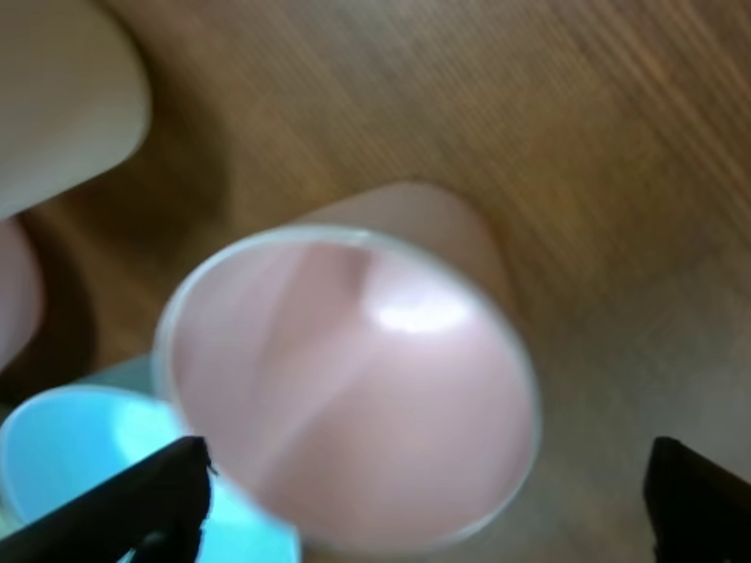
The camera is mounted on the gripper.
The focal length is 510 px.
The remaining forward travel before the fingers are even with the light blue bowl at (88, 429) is 0.10 metres.
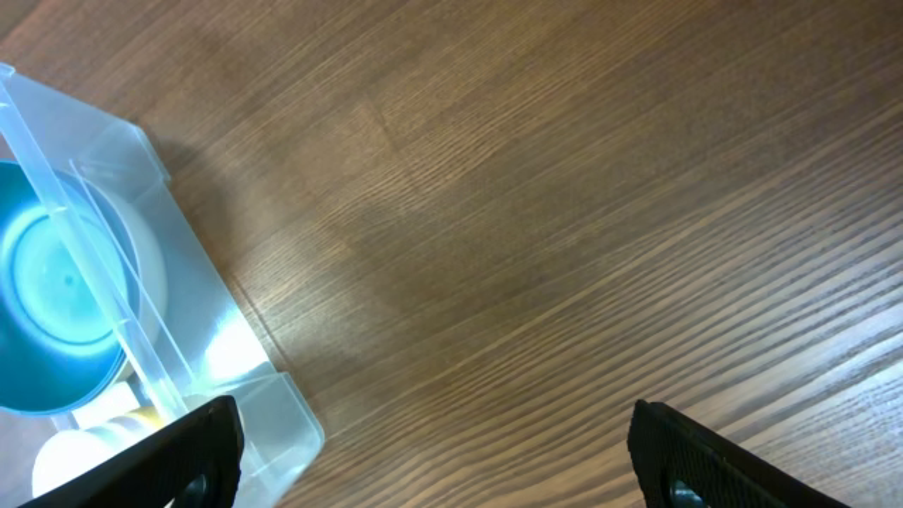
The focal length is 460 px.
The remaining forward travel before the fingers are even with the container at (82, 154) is 0.25 metres.
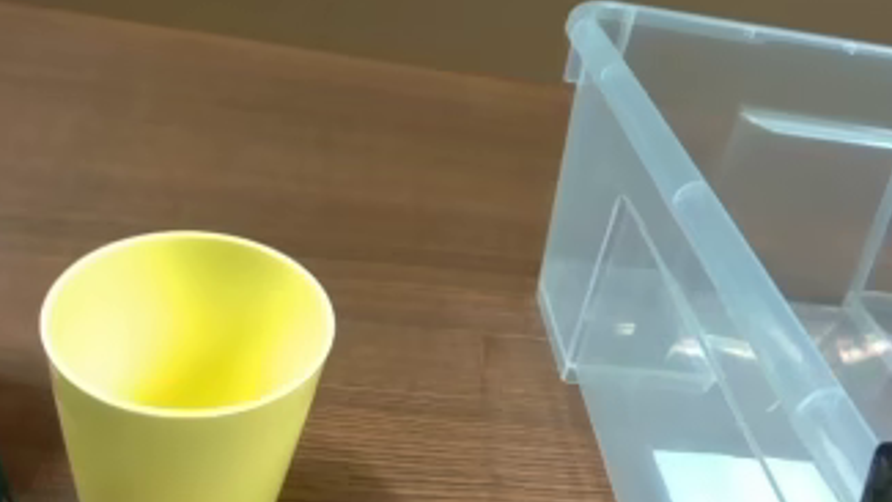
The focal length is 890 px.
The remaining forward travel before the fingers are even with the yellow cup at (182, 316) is 0.16 metres.
